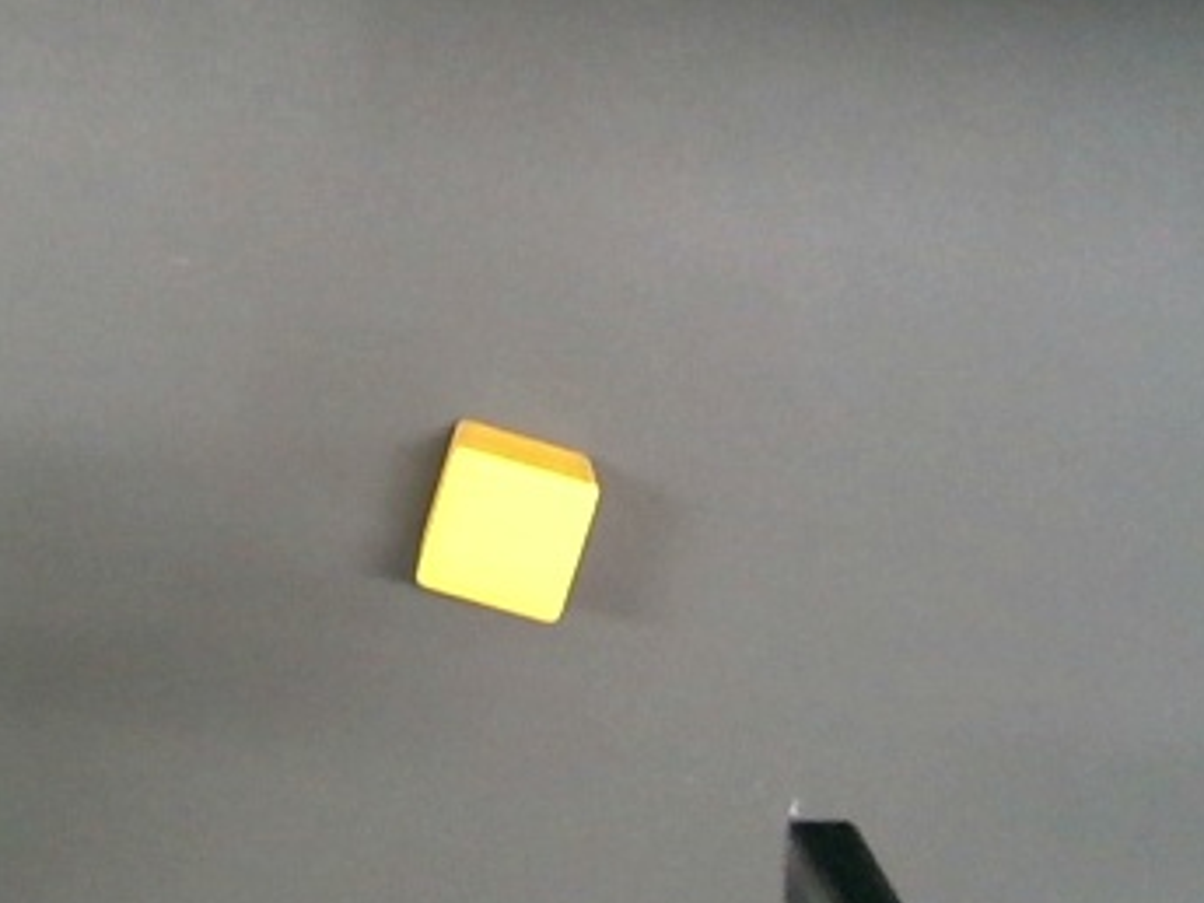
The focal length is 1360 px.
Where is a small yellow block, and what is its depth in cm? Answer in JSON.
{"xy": [516, 505], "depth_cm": 45.1}
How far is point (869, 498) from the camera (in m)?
0.499
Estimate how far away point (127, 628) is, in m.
0.512
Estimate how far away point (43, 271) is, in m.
0.491
